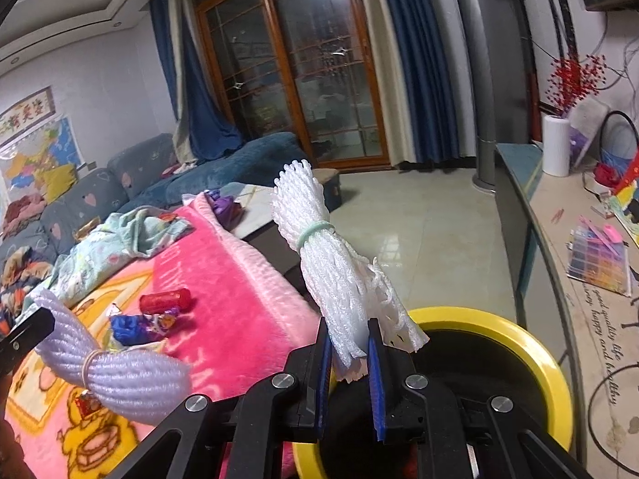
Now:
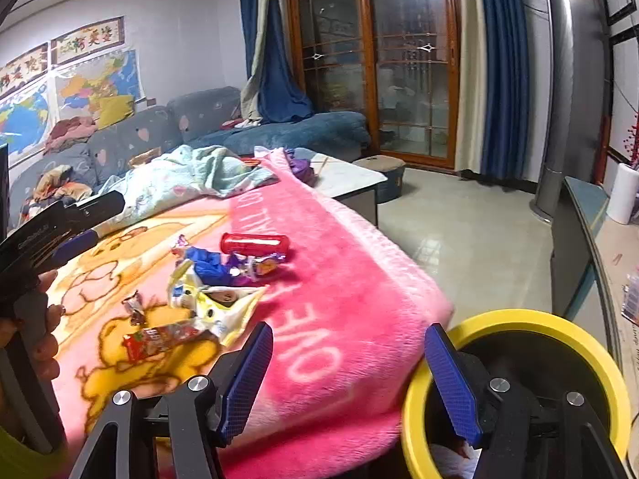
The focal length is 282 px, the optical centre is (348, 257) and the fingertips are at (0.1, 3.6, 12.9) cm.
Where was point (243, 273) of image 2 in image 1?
[153, 330]
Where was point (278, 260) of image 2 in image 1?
[174, 314]
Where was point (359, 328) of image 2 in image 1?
[236, 364]
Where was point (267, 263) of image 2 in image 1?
[167, 318]
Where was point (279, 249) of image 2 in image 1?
[180, 301]
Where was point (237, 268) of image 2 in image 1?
[149, 326]
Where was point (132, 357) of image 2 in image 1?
[83, 415]
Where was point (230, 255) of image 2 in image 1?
[142, 317]
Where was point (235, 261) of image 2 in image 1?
[146, 320]
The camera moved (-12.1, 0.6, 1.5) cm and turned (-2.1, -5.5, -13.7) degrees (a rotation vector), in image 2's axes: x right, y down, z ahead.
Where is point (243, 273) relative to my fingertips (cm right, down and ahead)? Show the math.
In image 1: (153, 330)
Lens distortion: too large to triangulate
Depth by eye: about 30.7 cm
Right of the camera: about -12.1 cm
Down from the camera: about 1.8 cm
Offset = (right, down, depth) - fingertips = (-12.1, 1.8, 30.7) - (0.1, 3.6, 12.9) = (-12.2, -1.8, 17.8) cm
Between the fingers? no
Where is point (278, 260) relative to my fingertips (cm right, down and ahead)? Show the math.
In image 1: (174, 314)
Lens distortion: too large to triangulate
Depth by eye: about 30.6 cm
Right of the camera: about -7.9 cm
Down from the camera: about 0.2 cm
Offset = (right, down, depth) - fingertips = (-7.9, 0.2, 30.6) - (0.1, 3.6, 12.9) = (-8.0, -3.4, 17.7) cm
Between the fingers? no
